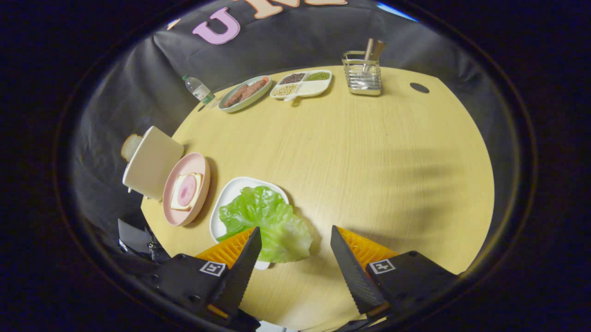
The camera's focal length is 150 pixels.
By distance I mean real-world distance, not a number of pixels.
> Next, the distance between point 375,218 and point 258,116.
353 mm.
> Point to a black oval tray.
I can't see the black oval tray here.
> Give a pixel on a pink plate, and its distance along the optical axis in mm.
177,213, 268 mm
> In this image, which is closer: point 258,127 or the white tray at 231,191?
The white tray at 231,191.
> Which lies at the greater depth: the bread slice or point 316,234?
The bread slice.
